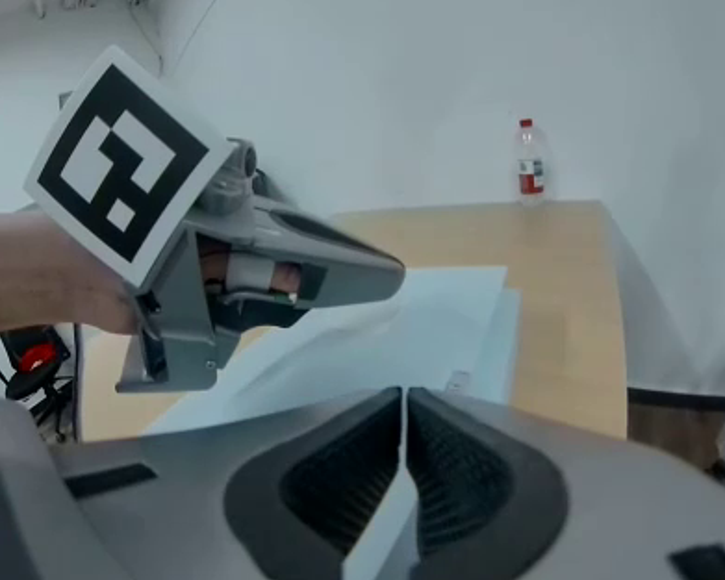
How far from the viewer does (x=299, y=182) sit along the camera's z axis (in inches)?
50.55

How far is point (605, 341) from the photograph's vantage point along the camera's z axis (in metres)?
0.23

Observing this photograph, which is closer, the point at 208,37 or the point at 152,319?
the point at 152,319

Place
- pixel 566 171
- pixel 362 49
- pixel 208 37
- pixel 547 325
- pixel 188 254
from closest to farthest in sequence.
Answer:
pixel 188 254
pixel 547 325
pixel 566 171
pixel 362 49
pixel 208 37

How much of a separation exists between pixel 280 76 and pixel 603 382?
1455mm

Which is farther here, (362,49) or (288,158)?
(288,158)

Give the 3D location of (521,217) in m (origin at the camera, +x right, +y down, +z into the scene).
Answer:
(0.395, -0.174, 0.605)

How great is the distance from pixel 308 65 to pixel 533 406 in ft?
4.20

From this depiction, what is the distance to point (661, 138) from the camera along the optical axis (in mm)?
378

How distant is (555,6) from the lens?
14.45 inches

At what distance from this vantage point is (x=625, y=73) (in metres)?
0.36

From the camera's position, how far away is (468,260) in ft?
1.63

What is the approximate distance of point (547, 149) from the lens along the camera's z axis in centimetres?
58.5

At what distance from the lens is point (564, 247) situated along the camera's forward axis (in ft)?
1.39

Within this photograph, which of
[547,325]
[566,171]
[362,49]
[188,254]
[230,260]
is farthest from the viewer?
[362,49]

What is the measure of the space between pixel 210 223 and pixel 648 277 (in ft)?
3.24

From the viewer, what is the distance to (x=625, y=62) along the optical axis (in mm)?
341

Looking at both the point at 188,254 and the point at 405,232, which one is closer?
the point at 188,254

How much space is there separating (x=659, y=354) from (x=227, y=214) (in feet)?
3.90

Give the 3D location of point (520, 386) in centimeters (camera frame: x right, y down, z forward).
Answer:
(14.6, 9.6, 23.7)

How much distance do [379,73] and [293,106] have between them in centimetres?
47.8

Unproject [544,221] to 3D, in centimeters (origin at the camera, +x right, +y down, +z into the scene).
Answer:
(42.0, -15.2, 54.9)

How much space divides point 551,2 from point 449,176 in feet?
1.92
